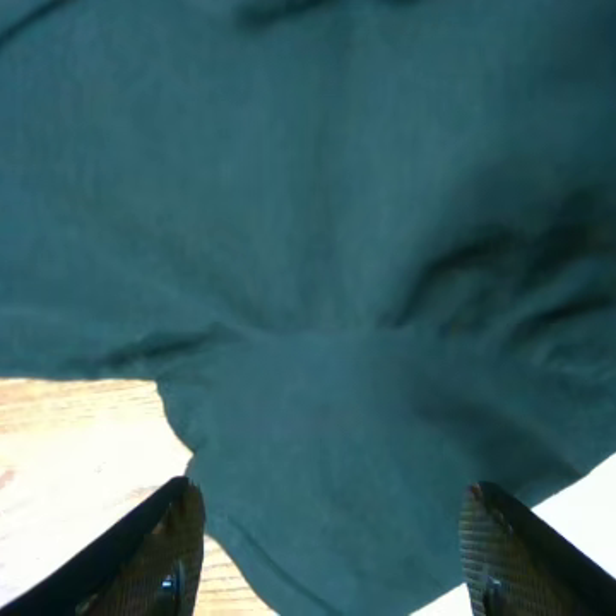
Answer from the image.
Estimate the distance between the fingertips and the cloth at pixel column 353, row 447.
The distance from the fingertips to the cloth at pixel column 353, row 447 is 13.4 centimetres.
